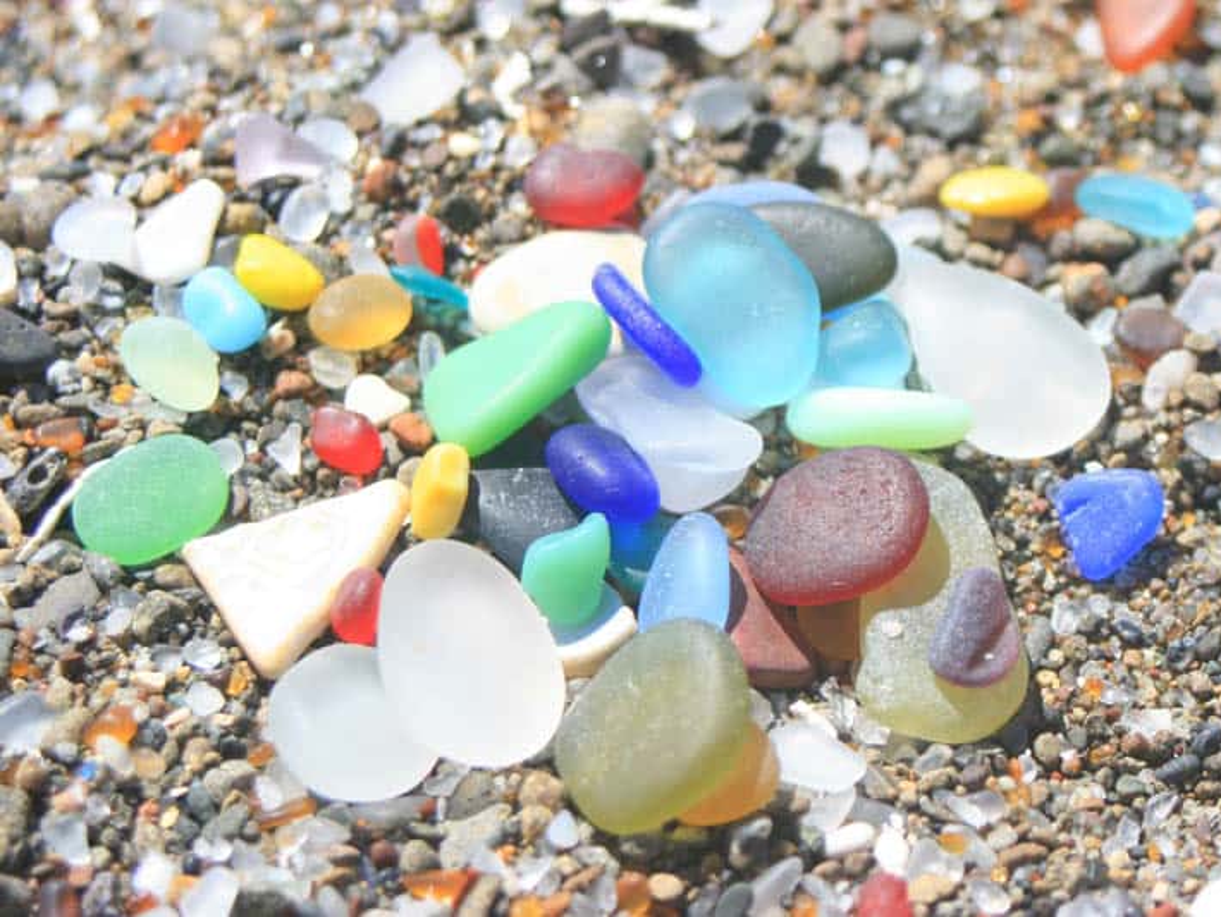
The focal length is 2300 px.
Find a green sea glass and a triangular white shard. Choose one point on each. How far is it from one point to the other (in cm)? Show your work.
Green sea glass: at (656, 726), depth ~ 22.8 cm
Triangular white shard: at (294, 568), depth ~ 24.4 cm
Difference in the image plane ~ 4.1 cm
Depth difference = 24.4 - 22.8 = 1.6 cm
Distance = sqrt(difference in the image plane**2 + depth difference**2) = sqrt(4.1**2 + 1.6**2) = 4.4 cm
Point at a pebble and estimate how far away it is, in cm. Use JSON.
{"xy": [1003, 356], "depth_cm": 26.3}
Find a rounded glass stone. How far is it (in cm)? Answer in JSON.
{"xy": [466, 656], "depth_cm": 23.6}
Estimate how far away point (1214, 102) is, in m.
0.302
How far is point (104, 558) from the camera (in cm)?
24.6
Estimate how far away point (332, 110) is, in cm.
28.9
